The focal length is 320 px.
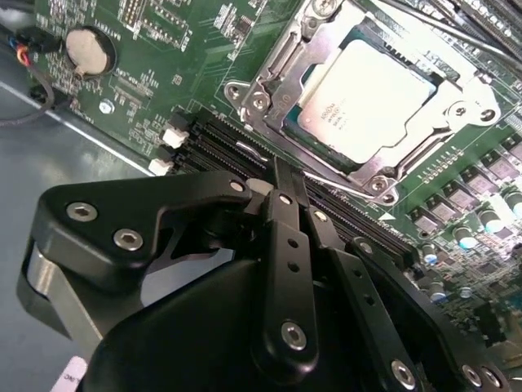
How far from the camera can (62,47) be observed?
0.155m

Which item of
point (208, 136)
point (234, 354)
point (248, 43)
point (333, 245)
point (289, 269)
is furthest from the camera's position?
point (208, 136)

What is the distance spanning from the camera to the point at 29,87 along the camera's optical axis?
0.555ft

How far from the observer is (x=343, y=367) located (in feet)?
0.234

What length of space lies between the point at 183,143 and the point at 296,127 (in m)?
0.054

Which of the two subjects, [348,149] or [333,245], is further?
[348,149]

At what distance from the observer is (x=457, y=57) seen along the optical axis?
12.4 centimetres

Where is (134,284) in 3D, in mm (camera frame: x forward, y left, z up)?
(73, 29, -21)

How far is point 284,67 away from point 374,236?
10.5cm

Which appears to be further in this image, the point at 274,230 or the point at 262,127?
the point at 262,127

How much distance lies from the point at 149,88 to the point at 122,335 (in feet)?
0.429

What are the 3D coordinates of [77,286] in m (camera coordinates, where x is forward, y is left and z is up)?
(0.070, 0.040, -0.020)

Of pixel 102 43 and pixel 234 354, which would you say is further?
pixel 102 43

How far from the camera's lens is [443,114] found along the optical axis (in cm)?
13.3

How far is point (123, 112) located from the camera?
0.169 meters

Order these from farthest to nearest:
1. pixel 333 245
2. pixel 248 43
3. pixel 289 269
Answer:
pixel 248 43 > pixel 333 245 > pixel 289 269

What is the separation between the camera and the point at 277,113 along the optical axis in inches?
5.76

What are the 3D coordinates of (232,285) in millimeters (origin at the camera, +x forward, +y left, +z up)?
(80, 7, -23)

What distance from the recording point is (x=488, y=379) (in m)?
0.080

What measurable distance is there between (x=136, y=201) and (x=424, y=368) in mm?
91

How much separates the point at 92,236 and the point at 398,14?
0.127 m

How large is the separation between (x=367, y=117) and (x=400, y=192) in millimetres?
49

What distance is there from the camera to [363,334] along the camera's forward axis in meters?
0.074
